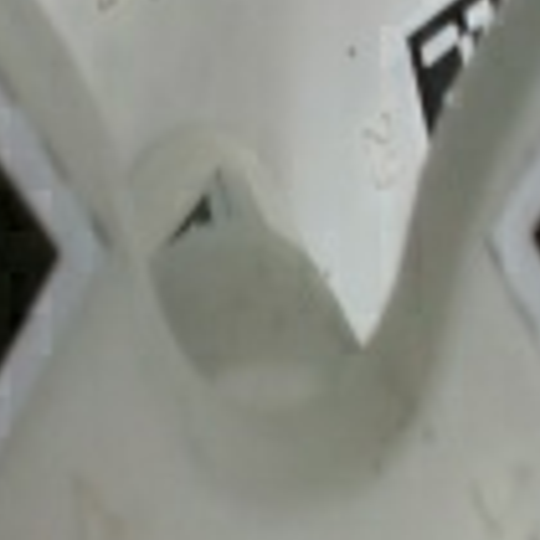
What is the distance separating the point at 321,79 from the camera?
0.140 meters

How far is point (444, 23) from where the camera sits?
14.1 cm

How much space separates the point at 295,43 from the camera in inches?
5.45

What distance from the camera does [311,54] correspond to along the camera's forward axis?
139mm

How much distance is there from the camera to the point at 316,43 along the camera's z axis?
0.139 meters

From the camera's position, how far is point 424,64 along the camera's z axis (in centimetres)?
14.1

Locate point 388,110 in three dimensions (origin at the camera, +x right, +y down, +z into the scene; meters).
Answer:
(0.020, -0.016, 0.142)

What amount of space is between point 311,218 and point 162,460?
0.296 ft

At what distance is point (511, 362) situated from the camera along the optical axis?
0.180 feet

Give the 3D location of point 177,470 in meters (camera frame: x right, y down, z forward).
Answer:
(-0.006, 0.008, 0.054)

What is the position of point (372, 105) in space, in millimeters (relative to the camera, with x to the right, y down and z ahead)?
(18, -16, 141)

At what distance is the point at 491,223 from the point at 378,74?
9.0cm

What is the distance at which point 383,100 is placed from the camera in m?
0.141

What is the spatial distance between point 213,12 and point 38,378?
0.090m

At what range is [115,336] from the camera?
5.1cm
